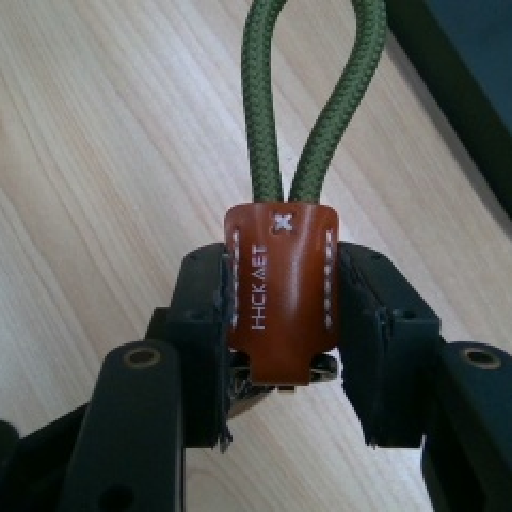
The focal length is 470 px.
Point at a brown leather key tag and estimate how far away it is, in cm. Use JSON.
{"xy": [278, 233], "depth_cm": 9.4}
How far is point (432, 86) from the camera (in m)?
0.216
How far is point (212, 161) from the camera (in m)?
0.209
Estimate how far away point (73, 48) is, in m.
0.215
